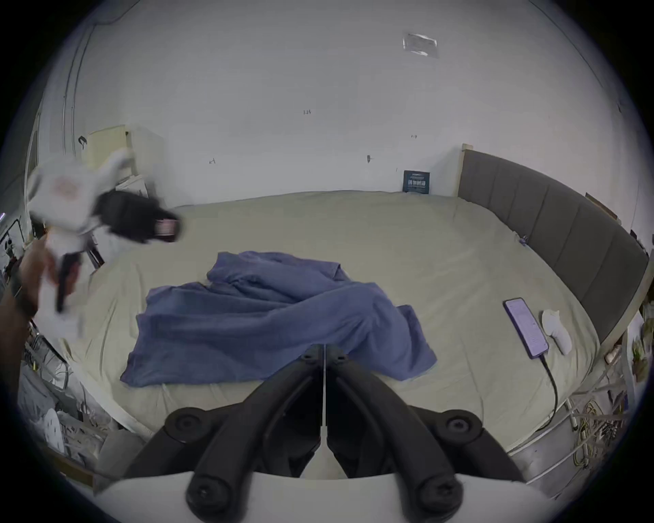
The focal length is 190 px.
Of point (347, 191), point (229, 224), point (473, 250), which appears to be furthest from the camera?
point (347, 191)

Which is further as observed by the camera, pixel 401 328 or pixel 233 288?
pixel 233 288

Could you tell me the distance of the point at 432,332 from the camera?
1.014ft

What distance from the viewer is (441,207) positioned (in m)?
0.78

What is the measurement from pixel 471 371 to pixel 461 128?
4.277 feet

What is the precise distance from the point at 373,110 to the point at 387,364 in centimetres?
115.1

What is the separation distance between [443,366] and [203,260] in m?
0.66

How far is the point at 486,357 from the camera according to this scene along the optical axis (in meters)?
0.24

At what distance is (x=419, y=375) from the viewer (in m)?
0.25

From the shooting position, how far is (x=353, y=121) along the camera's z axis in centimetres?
87.5

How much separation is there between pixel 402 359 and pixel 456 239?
19.01 inches

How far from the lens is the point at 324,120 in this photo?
87.6 cm

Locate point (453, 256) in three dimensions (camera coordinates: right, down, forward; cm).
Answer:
(36.0, -1.5, 47.8)

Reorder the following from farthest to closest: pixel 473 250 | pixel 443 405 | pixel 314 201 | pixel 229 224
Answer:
pixel 314 201, pixel 229 224, pixel 473 250, pixel 443 405

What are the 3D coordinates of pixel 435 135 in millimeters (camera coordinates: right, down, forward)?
(641, -751, 872)

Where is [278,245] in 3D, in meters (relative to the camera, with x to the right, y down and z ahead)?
(-0.148, -0.049, 0.570)

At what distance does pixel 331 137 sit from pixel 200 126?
84.1 cm

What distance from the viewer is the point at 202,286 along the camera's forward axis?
403 mm

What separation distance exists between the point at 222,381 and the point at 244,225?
0.60 metres

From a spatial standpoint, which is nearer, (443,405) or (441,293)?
(443,405)

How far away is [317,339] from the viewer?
0.27 metres

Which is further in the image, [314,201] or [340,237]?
[314,201]

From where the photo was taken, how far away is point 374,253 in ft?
1.68
